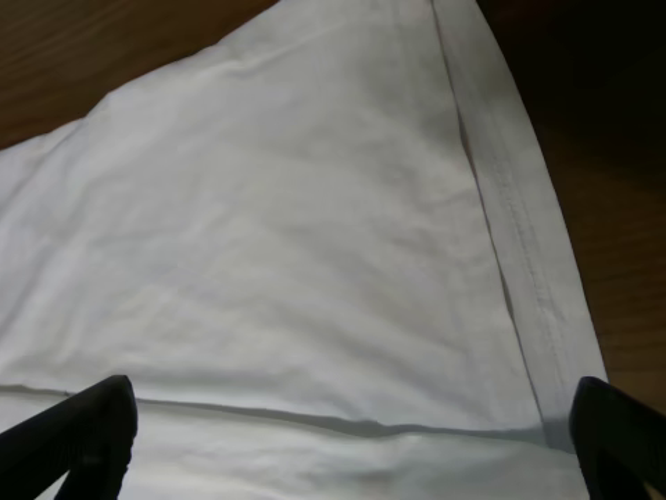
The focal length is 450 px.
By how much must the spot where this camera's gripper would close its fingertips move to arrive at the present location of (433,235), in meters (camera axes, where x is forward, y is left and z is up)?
(0.105, -0.042, 0.041)

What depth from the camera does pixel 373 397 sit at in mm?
221

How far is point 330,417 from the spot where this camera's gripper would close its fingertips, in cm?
14.7

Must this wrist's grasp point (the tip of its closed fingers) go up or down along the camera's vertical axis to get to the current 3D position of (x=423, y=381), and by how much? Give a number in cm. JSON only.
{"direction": "down", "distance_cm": 2.7}

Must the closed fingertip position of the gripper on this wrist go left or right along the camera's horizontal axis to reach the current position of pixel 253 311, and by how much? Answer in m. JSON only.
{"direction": "left", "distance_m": 0.047}

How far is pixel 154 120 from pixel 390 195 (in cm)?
15.0

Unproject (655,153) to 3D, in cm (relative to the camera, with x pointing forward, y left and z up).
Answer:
(16.1, -12.0, 3.6)

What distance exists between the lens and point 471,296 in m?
0.196

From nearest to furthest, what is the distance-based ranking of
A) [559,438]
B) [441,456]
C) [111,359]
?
[559,438]
[441,456]
[111,359]

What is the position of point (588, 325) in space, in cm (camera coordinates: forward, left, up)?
(17.7, -10.3, -3.1)

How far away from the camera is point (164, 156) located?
0.264 meters

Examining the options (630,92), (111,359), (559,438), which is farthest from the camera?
(111,359)

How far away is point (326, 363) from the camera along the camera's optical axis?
0.757 feet

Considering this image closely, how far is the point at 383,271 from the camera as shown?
212mm

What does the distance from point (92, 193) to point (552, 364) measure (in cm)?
28.2

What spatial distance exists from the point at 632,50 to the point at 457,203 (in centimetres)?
8.5

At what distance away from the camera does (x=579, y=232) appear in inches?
6.89

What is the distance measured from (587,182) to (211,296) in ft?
0.647

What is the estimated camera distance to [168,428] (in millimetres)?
283

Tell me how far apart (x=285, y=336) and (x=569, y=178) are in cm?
15.5

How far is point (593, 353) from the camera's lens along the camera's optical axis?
17.7 centimetres

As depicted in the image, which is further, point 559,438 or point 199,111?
point 199,111

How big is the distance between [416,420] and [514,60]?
0.165 metres

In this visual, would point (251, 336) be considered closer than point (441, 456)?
No

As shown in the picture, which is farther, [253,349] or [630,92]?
[253,349]

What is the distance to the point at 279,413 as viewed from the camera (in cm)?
24.6

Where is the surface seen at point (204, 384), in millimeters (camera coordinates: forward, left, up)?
(268, 75, -79)
